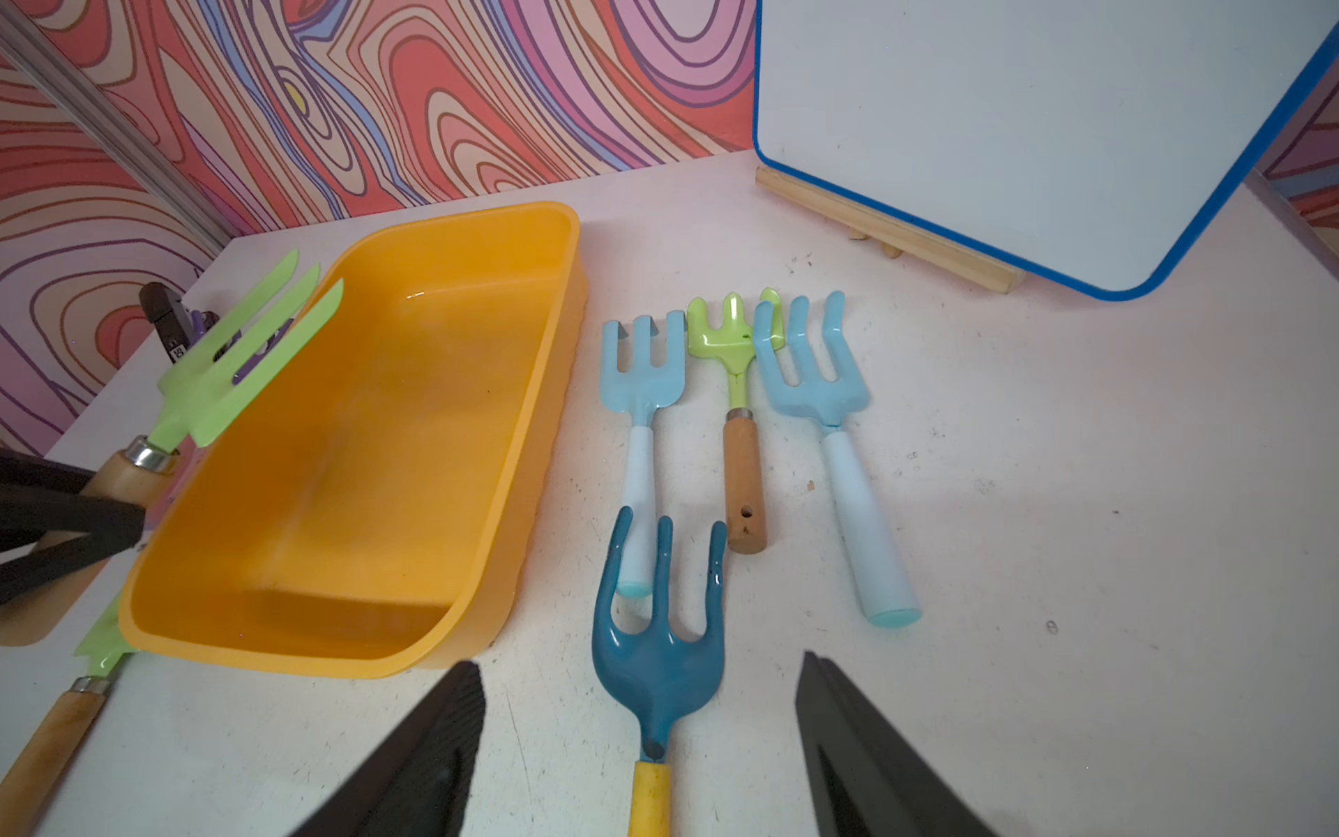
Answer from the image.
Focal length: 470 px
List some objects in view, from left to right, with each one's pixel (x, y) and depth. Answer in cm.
1. yellow plastic tray: [370, 513], 35.9 cm
2. light blue hand fork: [639, 392], 33.6 cm
3. blue hand fork: [662, 678], 24.5 cm
4. light blue hand fork: [887, 597], 23.3 cm
5. wooden board stand: [896, 237], 34.2 cm
6. whiteboard: [1085, 145], 24.1 cm

